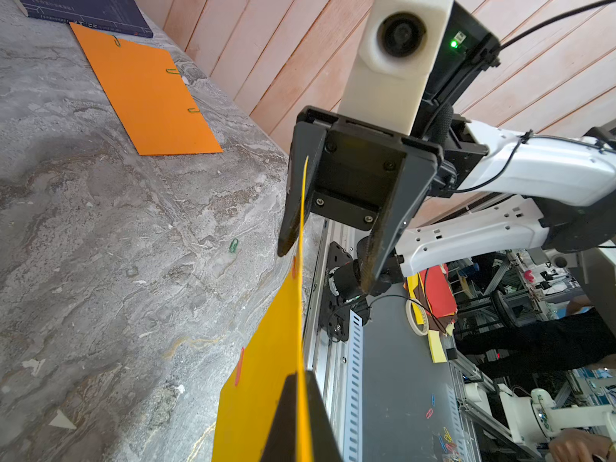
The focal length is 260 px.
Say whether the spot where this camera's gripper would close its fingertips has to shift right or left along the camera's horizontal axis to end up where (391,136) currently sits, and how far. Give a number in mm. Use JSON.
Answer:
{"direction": "right", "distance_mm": 54}

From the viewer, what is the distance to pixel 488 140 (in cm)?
28.2

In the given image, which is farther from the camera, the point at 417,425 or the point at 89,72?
the point at 417,425

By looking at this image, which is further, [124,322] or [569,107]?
[569,107]

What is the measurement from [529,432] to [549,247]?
698 millimetres

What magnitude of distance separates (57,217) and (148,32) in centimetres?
37.5

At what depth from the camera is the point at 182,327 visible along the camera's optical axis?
0.29 m

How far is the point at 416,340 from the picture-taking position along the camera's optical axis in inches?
25.70

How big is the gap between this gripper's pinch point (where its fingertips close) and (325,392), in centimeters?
34.8

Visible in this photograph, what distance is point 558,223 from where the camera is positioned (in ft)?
1.17

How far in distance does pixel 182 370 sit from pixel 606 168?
0.51 meters

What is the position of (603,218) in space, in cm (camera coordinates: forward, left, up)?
(32.7, -36.0, 1.4)

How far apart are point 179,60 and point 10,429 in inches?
21.40

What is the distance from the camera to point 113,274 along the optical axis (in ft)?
0.88

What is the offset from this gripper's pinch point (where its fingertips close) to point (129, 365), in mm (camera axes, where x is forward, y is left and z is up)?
(149, 171, -70)

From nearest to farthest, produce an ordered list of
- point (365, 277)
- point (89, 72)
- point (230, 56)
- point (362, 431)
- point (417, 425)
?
1. point (365, 277)
2. point (89, 72)
3. point (362, 431)
4. point (417, 425)
5. point (230, 56)

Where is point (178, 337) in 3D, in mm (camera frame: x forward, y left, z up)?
(284, 146, -112)

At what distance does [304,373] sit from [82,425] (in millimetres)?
250

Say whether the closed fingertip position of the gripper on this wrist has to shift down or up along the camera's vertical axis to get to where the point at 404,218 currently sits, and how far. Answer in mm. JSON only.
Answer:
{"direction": "up", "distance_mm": 59}

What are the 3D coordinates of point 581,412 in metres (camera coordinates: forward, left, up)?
(0.704, -0.732, -0.455)

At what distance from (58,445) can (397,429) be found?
0.48 meters

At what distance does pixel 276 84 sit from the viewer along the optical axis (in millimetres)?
588

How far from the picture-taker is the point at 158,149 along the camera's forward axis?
373 millimetres

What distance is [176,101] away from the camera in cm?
43.9

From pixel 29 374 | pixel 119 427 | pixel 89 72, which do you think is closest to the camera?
pixel 29 374

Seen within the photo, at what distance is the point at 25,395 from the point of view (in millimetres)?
191

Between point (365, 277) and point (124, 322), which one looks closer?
point (365, 277)
